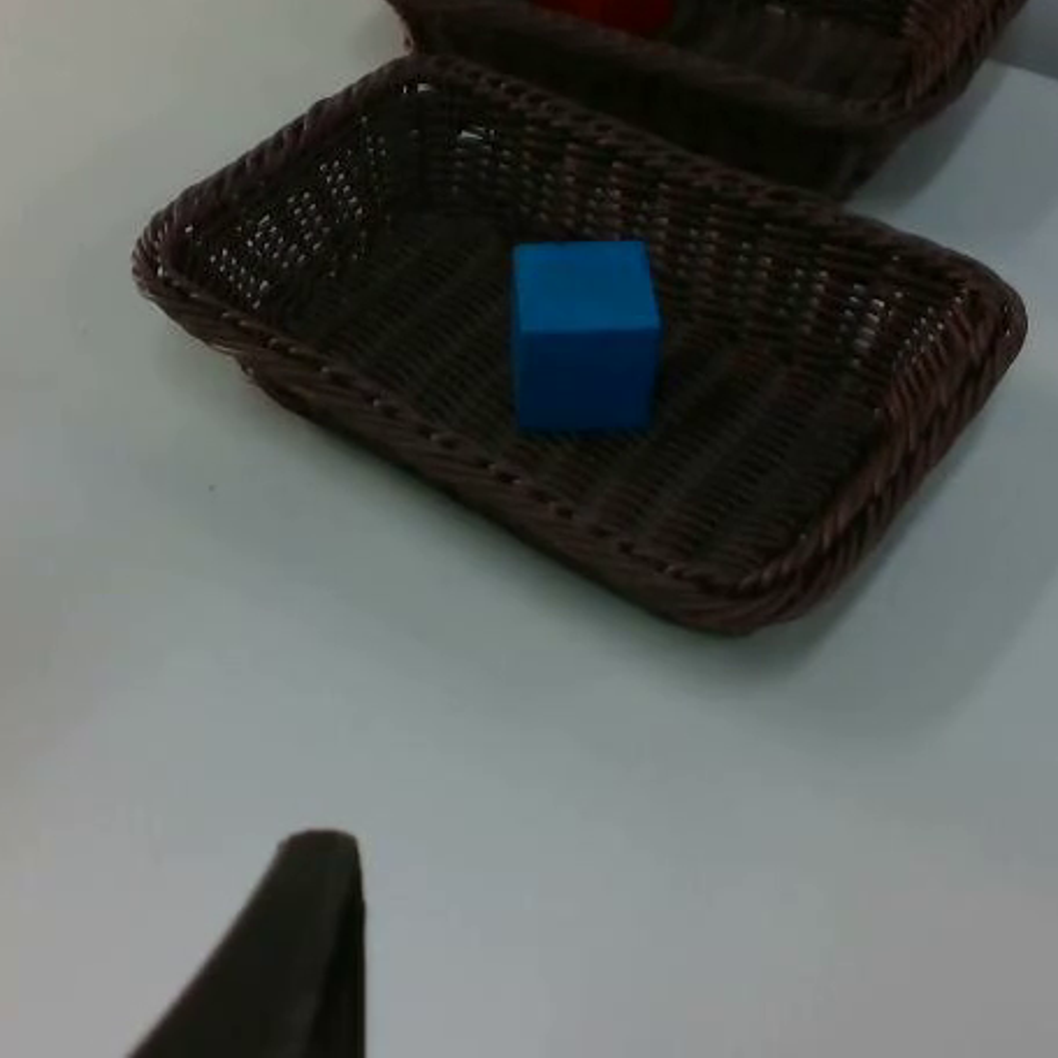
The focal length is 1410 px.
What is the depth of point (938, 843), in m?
0.43
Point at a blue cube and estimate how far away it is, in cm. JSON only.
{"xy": [590, 332], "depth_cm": 49.2}
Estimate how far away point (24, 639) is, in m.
0.49
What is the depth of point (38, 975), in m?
0.41
